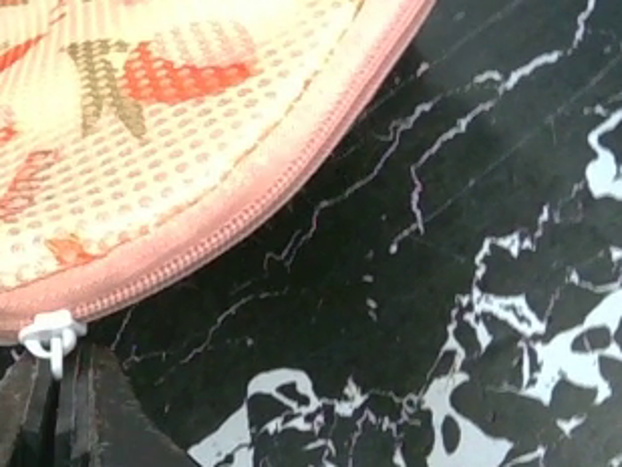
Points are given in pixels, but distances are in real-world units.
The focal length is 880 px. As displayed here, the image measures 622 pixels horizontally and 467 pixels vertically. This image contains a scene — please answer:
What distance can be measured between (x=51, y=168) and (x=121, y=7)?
0.042 metres

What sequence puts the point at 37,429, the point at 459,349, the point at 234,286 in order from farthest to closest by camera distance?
1. the point at 234,286
2. the point at 459,349
3. the point at 37,429

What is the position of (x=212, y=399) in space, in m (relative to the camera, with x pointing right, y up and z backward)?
(-0.031, -0.051, -0.268)

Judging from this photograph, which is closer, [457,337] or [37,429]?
[37,429]

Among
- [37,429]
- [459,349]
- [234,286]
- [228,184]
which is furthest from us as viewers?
[234,286]

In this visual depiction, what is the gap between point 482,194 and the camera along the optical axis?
0.266 m

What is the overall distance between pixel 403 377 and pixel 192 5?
0.135 m

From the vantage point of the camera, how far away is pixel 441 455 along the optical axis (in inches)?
9.58

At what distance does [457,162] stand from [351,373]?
6.9cm

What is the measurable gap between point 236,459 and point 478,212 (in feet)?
0.327

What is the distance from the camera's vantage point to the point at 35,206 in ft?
0.436

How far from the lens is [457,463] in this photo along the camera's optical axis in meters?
0.241

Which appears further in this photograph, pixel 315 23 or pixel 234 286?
pixel 234 286

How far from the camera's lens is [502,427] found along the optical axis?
0.794 ft

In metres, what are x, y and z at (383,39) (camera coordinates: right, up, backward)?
(0.010, 0.029, -0.139)

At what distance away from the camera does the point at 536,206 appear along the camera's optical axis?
0.260 metres

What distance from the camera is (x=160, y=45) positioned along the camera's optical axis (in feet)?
0.492

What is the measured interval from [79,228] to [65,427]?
0.118 feet

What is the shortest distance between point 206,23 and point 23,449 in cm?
8.5

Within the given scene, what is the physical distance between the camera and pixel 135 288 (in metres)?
0.130

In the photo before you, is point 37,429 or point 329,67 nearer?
point 37,429

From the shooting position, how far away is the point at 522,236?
0.847ft

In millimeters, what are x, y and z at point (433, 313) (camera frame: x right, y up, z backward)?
(33, -22, -258)
